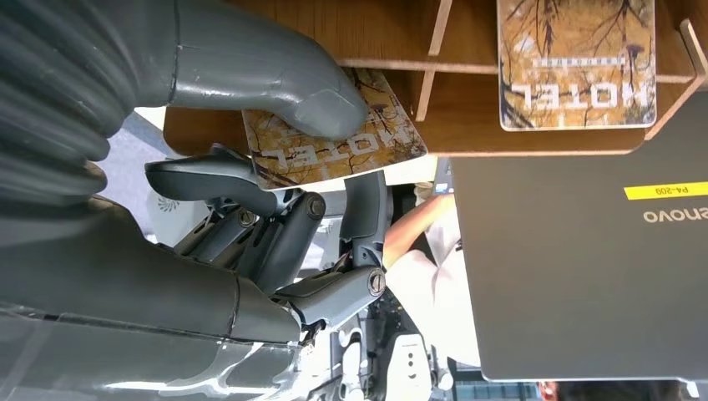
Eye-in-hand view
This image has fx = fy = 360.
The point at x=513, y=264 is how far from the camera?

0.296 meters

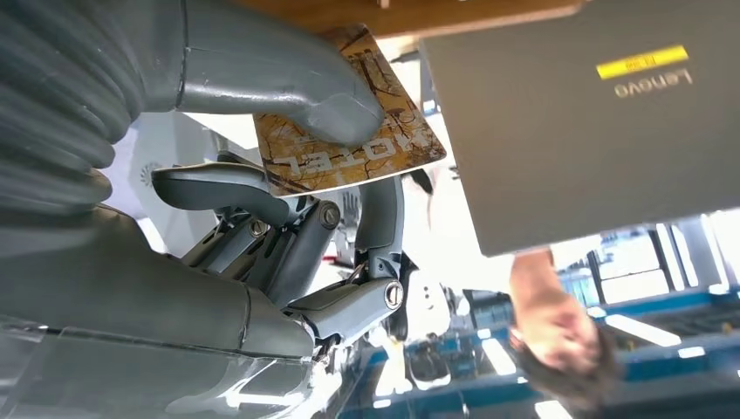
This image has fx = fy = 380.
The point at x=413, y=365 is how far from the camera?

2.094 meters

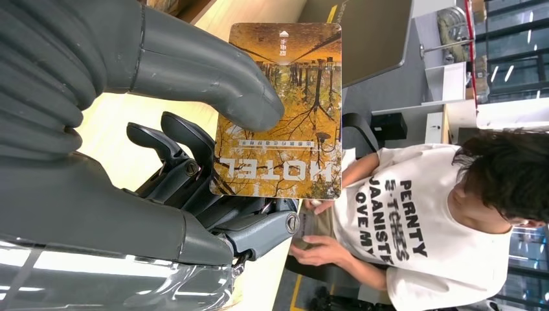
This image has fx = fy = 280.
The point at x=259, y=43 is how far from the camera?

0.130 meters

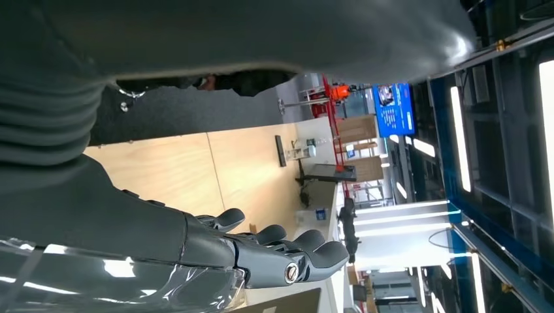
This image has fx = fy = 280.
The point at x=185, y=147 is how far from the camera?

0.640 meters

